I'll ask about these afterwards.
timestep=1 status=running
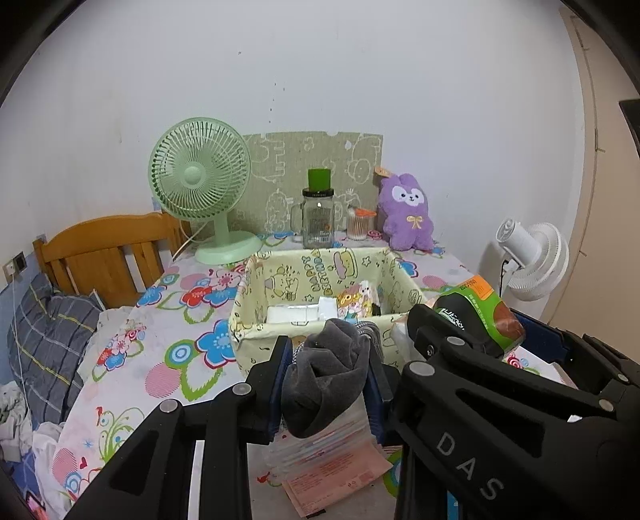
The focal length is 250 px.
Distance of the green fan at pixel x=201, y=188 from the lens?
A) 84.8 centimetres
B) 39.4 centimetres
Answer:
B)
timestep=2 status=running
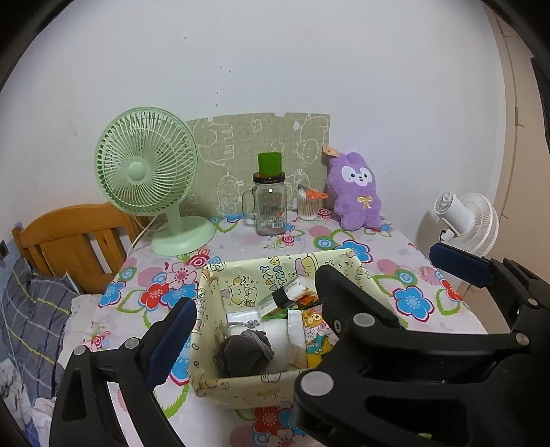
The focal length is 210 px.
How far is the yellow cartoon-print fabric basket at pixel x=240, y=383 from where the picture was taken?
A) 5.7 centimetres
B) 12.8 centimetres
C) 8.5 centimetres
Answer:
B)
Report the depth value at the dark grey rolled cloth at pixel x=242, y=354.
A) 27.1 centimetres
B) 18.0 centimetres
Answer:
B)
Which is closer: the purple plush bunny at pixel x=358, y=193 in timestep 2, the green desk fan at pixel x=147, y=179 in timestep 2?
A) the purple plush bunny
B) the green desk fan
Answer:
B)
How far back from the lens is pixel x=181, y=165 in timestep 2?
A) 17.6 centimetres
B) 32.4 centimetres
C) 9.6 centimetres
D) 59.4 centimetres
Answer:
B)
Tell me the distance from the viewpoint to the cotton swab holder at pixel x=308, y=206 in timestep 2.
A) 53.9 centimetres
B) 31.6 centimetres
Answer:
A)
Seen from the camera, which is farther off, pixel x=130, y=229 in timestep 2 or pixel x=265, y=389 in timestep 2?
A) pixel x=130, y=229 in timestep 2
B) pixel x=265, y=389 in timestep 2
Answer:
A)
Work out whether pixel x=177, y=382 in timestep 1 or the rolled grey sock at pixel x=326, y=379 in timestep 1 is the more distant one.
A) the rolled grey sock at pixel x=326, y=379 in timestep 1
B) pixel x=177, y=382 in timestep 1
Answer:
B)
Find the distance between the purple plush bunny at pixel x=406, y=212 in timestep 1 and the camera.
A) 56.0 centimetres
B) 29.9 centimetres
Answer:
A)
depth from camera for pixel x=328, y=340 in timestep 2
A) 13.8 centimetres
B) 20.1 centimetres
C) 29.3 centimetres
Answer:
B)
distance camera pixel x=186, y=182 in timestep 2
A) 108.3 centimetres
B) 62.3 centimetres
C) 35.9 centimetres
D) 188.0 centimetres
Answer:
C)
